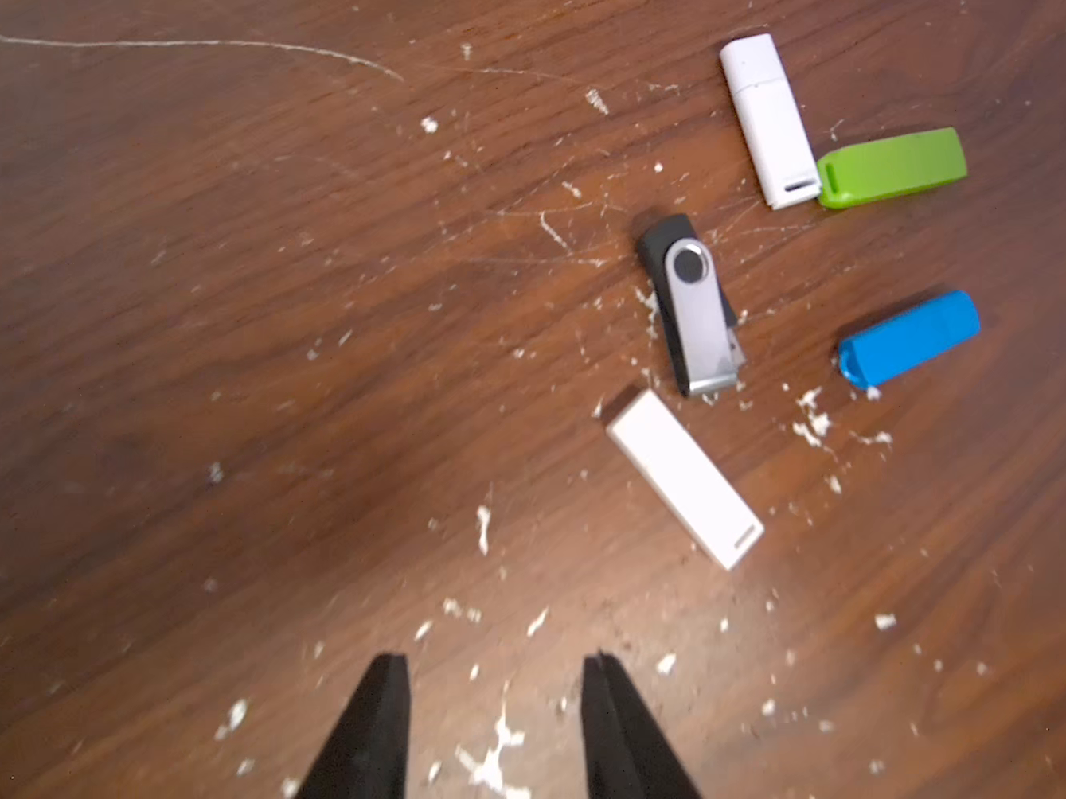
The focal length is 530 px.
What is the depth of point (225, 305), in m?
0.164
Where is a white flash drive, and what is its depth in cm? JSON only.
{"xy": [750, 60], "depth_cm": 19.6}
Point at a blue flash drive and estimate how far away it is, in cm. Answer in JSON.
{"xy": [893, 346], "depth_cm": 19.2}
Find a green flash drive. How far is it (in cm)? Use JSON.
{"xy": [904, 164], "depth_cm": 20.0}
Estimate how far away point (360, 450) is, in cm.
16.5
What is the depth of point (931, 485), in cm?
19.6
